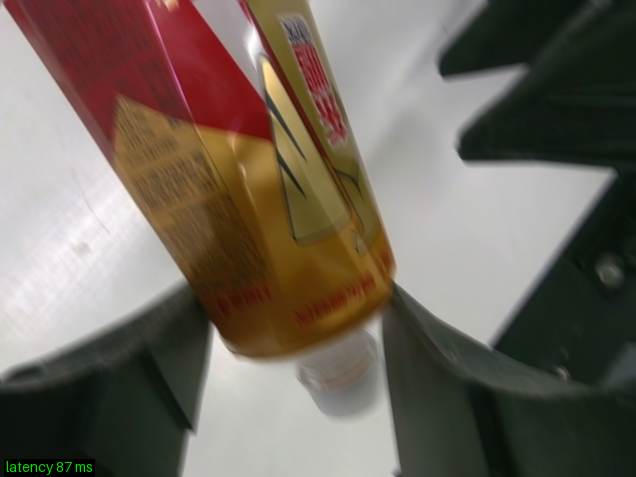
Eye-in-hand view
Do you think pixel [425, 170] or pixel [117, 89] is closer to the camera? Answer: pixel [117, 89]
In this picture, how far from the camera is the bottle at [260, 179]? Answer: roughly 102 mm
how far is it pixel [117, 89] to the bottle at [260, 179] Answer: roughly 37 mm
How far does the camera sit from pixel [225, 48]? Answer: roughly 93 mm
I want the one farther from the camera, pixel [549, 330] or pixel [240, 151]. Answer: pixel [549, 330]
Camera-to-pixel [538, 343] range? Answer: roughly 392 mm
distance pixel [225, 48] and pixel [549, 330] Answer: roughly 400 mm
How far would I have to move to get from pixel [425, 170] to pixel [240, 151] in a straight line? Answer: roughly 265 mm
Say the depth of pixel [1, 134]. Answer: roughly 250 mm
